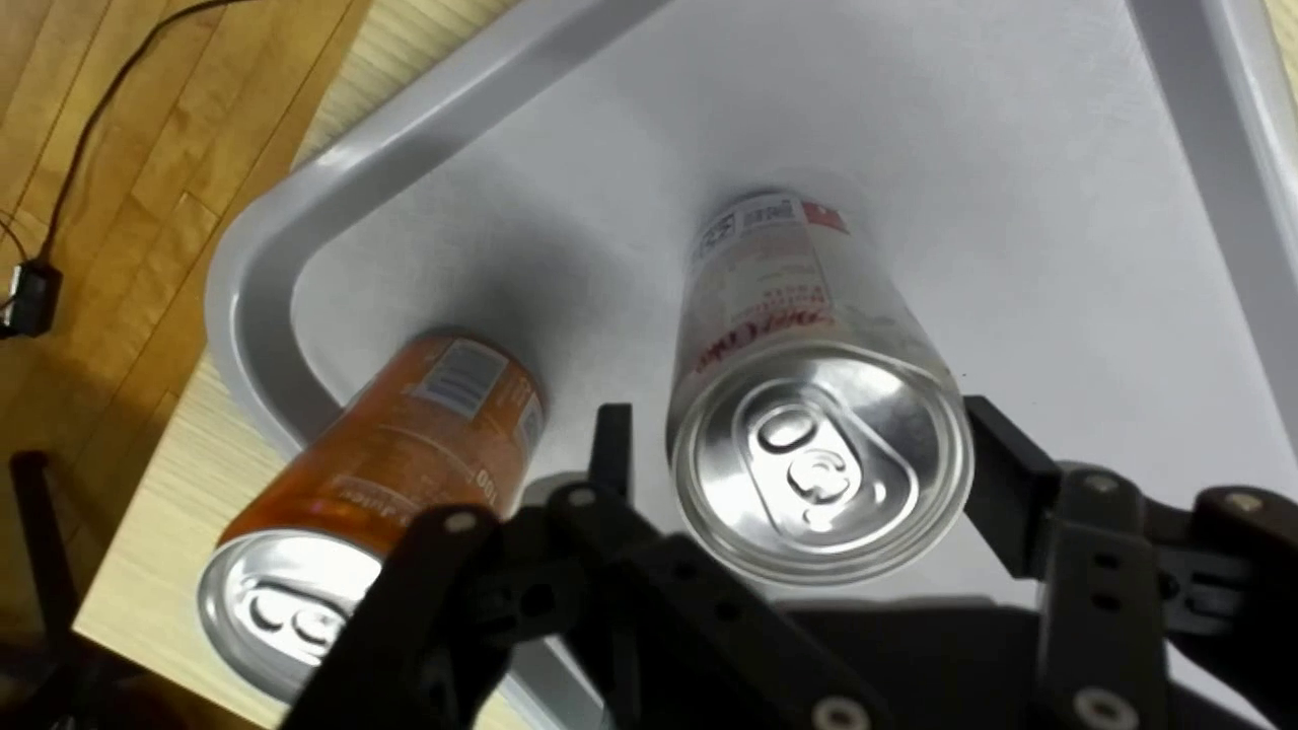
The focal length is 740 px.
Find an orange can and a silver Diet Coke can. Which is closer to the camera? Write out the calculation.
Orange can: pixel (406, 436), depth ≈ 18.4 cm
Silver Diet Coke can: pixel (771, 264), depth ≈ 16.1 cm
Compare the depths: 16.1 < 18.4
Answer: silver Diet Coke can
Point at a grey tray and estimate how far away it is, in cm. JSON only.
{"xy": [1055, 233], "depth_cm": 21.6}
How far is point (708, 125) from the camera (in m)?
0.21
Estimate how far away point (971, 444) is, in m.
0.13
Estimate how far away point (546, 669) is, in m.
0.30
